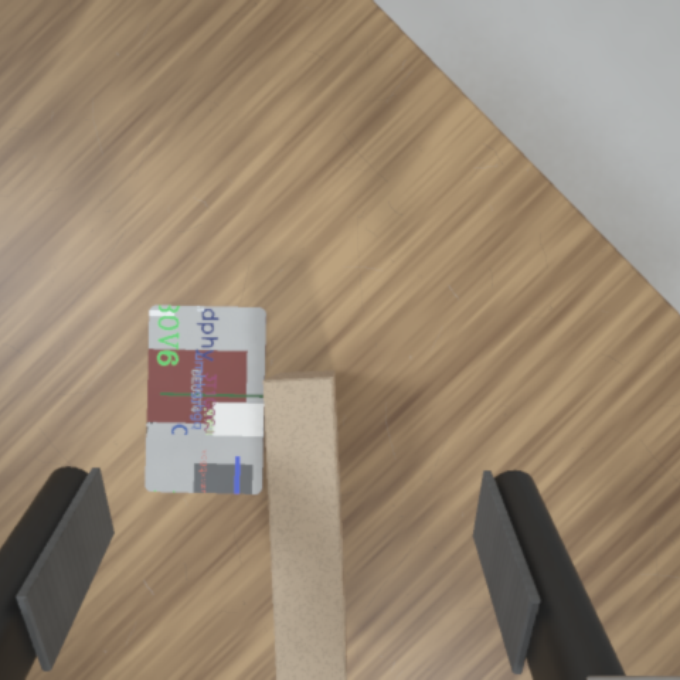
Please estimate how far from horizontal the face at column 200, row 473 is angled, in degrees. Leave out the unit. 0
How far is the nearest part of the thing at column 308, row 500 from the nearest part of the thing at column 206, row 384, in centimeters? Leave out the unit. 0.7
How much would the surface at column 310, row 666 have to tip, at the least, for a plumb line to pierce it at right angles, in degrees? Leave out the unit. 0
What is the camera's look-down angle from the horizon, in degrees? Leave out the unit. 90
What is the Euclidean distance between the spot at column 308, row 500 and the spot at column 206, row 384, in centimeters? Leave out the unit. 8.3
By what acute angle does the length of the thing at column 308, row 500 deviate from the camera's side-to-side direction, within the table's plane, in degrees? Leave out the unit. 87
